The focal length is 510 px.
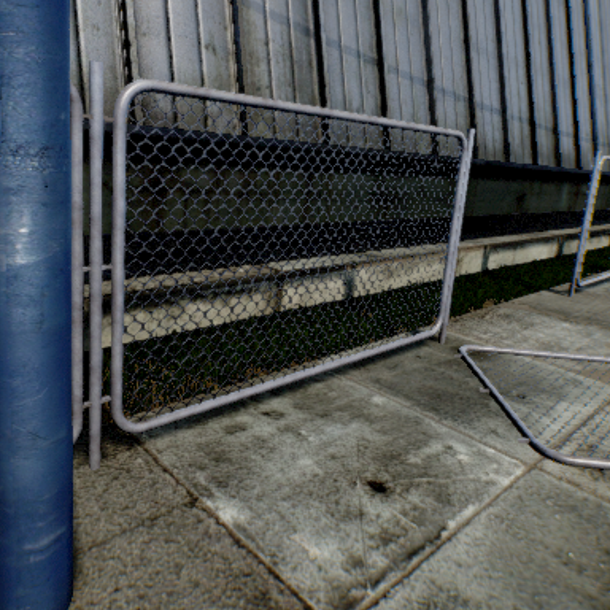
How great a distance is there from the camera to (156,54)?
17.0 feet

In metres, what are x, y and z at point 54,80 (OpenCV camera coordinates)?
(-0.79, -0.71, 1.50)

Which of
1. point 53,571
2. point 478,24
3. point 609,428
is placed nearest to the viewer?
point 53,571

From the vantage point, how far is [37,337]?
65.9 inches

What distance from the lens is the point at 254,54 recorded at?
614cm

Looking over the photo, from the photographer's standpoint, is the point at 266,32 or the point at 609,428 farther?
the point at 266,32

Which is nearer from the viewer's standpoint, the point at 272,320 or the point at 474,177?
the point at 272,320

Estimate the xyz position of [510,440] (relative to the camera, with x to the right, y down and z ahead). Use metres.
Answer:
(1.42, 0.92, 3.76)

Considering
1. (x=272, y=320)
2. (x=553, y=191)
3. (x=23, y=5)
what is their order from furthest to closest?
1. (x=553, y=191)
2. (x=272, y=320)
3. (x=23, y=5)

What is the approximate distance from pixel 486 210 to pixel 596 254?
4450mm

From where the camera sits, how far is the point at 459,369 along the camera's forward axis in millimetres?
4931

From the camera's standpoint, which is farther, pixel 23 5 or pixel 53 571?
pixel 53 571

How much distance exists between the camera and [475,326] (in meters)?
6.28

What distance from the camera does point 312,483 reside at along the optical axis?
3.05 metres

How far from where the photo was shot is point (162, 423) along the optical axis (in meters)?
3.19

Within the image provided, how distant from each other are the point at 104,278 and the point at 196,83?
250 centimetres

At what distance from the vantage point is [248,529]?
2.64 m

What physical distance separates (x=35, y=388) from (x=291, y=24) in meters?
6.38

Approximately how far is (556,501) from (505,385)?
1.55m

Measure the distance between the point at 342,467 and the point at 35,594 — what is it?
177cm

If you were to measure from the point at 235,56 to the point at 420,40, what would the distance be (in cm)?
433

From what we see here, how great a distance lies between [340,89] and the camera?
7.29m

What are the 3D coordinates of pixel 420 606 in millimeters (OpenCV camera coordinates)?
(478, 1264, 2341)
